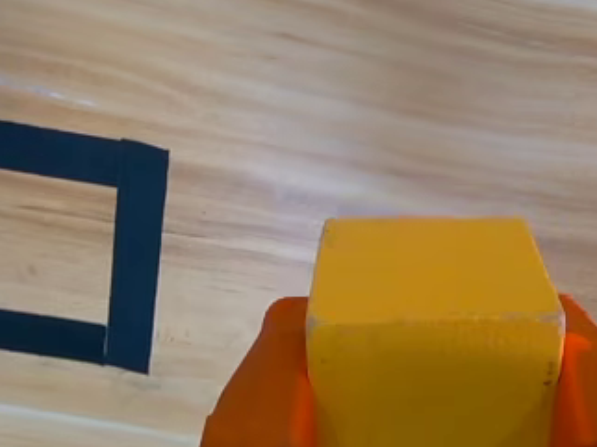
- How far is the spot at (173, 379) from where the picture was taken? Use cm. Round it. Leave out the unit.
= 33
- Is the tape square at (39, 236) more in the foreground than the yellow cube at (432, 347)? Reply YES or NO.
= NO.
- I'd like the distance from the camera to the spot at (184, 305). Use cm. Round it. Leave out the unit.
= 32
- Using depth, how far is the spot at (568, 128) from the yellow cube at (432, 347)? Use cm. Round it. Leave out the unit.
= 20
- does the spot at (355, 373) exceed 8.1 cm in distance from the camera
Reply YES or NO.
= YES.
